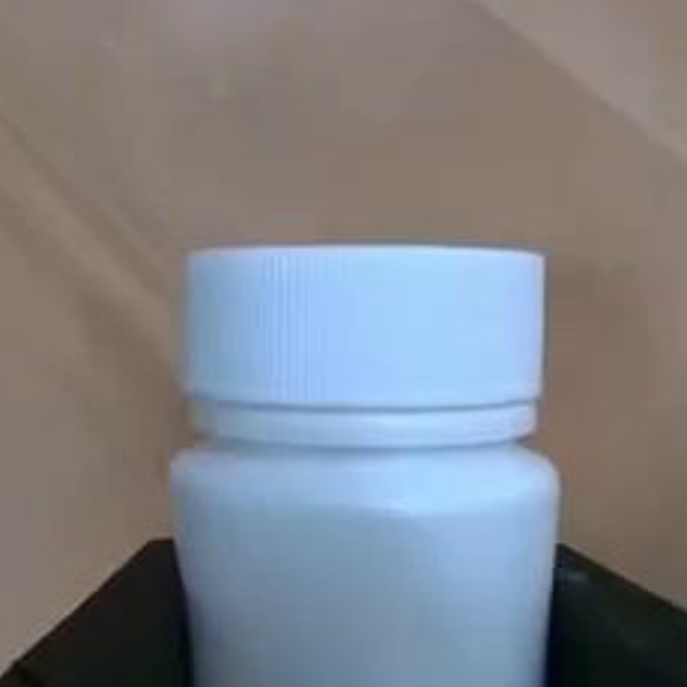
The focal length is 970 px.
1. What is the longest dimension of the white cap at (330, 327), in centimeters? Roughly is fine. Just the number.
3
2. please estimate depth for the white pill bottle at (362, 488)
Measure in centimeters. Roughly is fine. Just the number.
8
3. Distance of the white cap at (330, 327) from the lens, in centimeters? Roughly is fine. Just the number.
8
